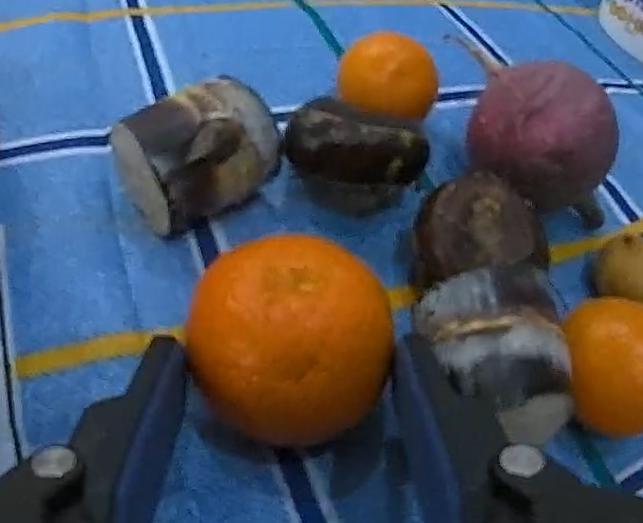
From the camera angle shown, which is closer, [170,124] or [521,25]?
[170,124]

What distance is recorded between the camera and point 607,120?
0.16m

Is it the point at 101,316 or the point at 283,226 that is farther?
the point at 283,226

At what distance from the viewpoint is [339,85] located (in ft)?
0.62

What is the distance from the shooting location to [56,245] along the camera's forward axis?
153 mm

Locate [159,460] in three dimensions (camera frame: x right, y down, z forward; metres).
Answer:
(-0.027, 0.035, 0.093)

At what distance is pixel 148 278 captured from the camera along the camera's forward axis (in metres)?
0.15

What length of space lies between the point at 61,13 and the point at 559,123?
20.3cm

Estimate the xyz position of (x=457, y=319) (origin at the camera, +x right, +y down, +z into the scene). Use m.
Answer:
(0.029, 0.013, 0.123)

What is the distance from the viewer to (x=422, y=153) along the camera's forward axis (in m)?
0.16

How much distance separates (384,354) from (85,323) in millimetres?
76

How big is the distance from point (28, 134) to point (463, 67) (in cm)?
18.0

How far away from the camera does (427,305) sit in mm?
130

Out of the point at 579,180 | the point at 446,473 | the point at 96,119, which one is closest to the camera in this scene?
the point at 446,473

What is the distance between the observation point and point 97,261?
15.2 cm

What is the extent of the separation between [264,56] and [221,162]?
93 mm

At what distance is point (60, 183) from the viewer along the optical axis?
16.7 centimetres

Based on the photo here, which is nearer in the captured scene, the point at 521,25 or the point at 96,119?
the point at 96,119

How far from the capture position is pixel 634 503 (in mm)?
71

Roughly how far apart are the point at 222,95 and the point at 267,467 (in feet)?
0.31

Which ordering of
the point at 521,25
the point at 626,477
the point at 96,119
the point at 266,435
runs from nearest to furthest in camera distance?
the point at 266,435, the point at 626,477, the point at 96,119, the point at 521,25

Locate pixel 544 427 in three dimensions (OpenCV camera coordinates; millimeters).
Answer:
(50, 37, 119)

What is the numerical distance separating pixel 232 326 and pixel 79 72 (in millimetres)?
140
